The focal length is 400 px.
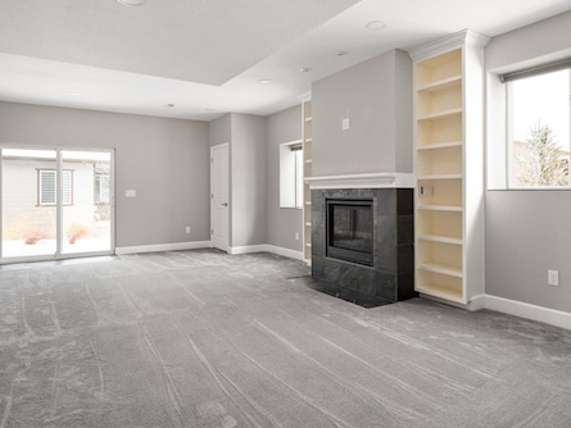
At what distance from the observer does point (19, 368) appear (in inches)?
105

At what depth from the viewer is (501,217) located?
12.5 feet

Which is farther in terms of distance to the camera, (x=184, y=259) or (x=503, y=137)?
(x=184, y=259)

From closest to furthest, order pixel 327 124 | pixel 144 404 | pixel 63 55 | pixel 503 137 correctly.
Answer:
pixel 144 404
pixel 63 55
pixel 503 137
pixel 327 124

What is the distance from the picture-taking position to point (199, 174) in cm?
826

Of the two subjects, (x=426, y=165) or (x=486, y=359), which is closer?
(x=486, y=359)

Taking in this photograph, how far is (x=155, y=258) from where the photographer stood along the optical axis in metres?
7.00

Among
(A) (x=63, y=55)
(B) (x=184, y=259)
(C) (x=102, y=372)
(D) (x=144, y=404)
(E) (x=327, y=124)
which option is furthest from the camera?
(B) (x=184, y=259)

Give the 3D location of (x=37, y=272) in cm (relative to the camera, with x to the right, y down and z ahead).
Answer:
(-355, 82, 583)

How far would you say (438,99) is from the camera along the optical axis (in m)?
4.31

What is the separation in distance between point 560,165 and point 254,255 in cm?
492

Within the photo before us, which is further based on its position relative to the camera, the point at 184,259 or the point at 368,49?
the point at 184,259

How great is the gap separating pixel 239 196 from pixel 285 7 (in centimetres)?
518

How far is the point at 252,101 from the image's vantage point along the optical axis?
644 cm

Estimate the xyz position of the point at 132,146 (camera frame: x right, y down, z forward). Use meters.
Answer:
(-2.88, -1.29, 7.53)

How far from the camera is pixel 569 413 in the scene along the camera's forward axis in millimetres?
2086

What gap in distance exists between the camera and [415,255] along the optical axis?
4.30m

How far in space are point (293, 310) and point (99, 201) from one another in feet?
16.4

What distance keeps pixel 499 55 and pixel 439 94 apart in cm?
71

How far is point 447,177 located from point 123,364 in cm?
326

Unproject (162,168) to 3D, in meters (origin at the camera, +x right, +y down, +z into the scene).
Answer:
(-2.41, -0.91, 7.85)

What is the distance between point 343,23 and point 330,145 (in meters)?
1.77

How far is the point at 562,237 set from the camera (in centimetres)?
335
